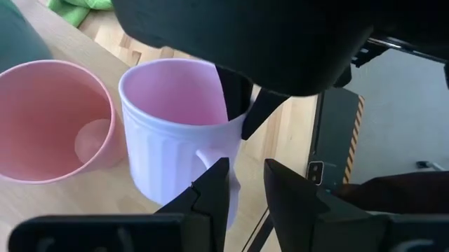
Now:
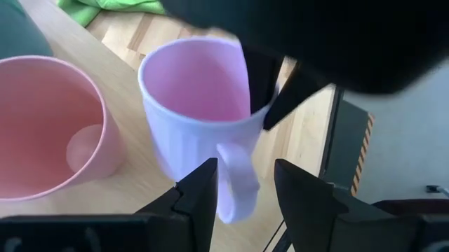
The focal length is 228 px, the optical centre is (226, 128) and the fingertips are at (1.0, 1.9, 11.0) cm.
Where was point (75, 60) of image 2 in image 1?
[72, 58]
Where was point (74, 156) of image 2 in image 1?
[82, 148]
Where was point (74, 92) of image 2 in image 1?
[80, 89]
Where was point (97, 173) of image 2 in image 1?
[102, 165]
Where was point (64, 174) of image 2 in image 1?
[73, 163]
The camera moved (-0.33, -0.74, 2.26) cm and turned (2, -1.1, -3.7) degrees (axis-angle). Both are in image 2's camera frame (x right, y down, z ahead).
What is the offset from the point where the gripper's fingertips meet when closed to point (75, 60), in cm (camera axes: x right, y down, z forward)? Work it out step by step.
In image 1: (72, 58)
Lens distortion: small
With the camera's turn undone = (72, 58) rotated by (-2, 1.1, 3.7) degrees = (84, 58)
Parallax in x = 84 − 75 = 9 px, too small to triangulate
Depth ≈ 24.0 cm
Right of the camera ≈ -16.1 cm
Down from the camera ≈ -7.3 cm
Offset = (right, down, depth) − fingertips = (-16.1, -7.3, 24.0) − (1.0, 1.9, 11.0) = (-17.1, -9.2, 13.0) cm
Between the fingers? no
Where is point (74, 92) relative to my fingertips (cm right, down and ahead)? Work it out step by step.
In image 1: (80, 89)
Lens distortion: small
With the camera's turn undone = (80, 89) rotated by (-2, 1.1, 3.7) degrees = (89, 89)
Parallax in x = 89 − 74 = 15 px
Pixels from centre = 89 − 226 = -137 px
Depth = (focal length × move right − pixels from centre × move ahead) ÷ parallax = (228 × (-0.33) − (-137) × 2.26) ÷ 15 = (-75.24 − (-309.62)) ÷ 15 = 234.38 ÷ 15 = 15.6 cm
Right of the camera ≈ -10.5 cm
Down from the camera ≈ -2.6 cm
Offset = (right, down, depth) − fingertips = (-10.5, -2.6, 15.6) − (1.0, 1.9, 11.0) = (-11.5, -4.5, 4.6) cm
Between the fingers? no
